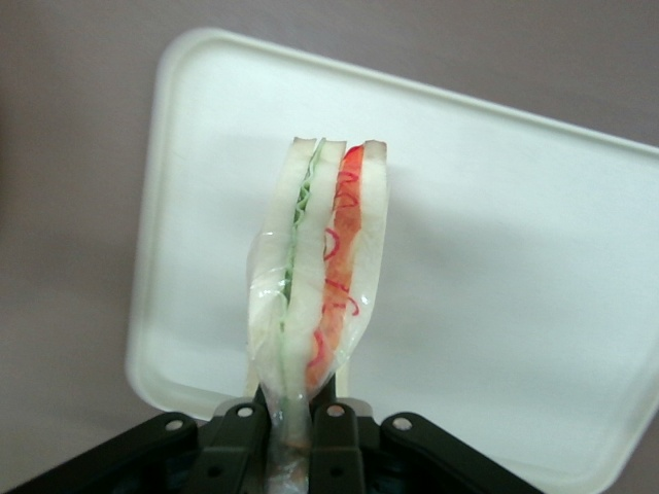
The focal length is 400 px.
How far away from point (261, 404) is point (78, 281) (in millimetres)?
234

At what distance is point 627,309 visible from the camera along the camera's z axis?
0.277 meters

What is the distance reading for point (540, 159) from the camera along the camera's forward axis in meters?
0.250

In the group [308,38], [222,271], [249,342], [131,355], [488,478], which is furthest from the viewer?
[131,355]

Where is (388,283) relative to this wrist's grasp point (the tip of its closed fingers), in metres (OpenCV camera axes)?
(0.051, -0.031, 0.114)

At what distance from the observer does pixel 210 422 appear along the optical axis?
0.118 metres

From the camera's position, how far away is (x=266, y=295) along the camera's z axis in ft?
0.441

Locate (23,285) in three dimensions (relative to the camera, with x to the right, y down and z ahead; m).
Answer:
(-0.227, 0.024, 0.291)

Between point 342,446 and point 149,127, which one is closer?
point 342,446

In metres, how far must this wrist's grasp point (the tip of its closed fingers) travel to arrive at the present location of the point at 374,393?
0.158

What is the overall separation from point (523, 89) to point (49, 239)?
0.329m

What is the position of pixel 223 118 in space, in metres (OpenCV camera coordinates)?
(-0.068, -0.084, 0.250)

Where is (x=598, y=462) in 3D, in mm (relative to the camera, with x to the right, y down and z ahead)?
(211, 167, 315)

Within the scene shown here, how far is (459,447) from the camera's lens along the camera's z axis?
0.100 metres

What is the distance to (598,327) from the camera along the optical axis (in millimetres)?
281

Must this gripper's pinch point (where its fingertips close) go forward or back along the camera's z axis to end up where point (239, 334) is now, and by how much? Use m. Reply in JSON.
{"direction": "forward", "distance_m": 0.131}

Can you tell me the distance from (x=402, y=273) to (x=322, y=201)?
0.130m

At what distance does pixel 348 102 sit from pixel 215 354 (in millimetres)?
203

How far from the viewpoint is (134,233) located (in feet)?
0.905

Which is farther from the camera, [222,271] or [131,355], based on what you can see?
[131,355]

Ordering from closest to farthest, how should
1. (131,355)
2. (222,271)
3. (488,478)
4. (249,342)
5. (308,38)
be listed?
(488,478)
(249,342)
(308,38)
(222,271)
(131,355)

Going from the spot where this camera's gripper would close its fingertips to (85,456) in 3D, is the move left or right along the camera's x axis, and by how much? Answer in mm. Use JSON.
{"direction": "left", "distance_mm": 47}

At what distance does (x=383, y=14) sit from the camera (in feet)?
0.760

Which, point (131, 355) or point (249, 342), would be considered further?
point (131, 355)

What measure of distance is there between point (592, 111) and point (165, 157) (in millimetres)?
269

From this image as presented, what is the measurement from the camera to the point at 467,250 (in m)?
0.268

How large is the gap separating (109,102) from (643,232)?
35.5cm
